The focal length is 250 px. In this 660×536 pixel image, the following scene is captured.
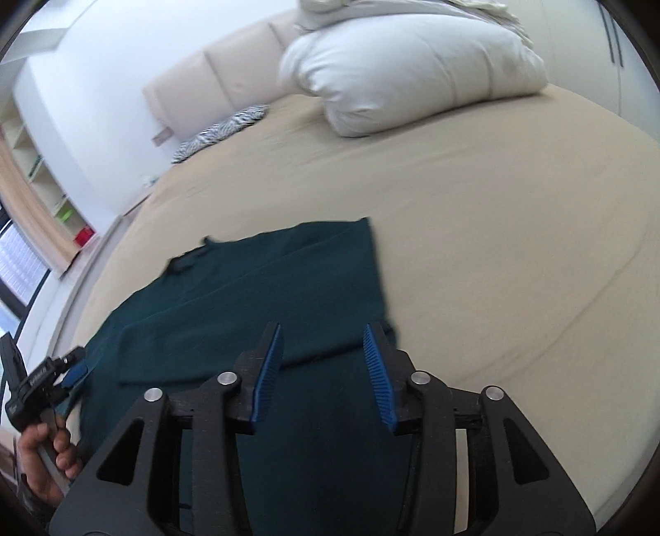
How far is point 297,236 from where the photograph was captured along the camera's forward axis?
0.942 ft

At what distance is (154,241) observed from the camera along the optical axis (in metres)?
0.483

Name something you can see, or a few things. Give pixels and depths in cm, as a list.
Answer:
- sweater (263,289): 24.5 cm
- beige bed sheet (515,248): 18.9 cm

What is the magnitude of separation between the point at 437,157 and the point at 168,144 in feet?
6.470

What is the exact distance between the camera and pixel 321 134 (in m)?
0.562

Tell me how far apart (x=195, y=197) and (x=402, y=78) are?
0.536 meters

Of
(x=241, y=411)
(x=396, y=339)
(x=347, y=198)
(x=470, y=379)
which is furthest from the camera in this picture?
(x=347, y=198)

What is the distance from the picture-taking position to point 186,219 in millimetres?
487

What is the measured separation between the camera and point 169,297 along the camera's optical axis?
11.78 inches

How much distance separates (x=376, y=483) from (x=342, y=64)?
0.509m

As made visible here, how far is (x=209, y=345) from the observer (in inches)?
8.56

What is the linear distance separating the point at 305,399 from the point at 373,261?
0.449 ft

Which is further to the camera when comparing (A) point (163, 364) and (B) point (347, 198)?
(B) point (347, 198)

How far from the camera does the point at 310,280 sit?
0.787ft

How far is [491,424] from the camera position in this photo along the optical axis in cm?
5.1

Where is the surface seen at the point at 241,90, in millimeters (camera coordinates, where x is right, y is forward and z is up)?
(-514, 1242, 1096)

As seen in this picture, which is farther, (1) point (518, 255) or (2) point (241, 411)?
(1) point (518, 255)

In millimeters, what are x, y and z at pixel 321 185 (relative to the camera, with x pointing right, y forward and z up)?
(-5, 362, 120)
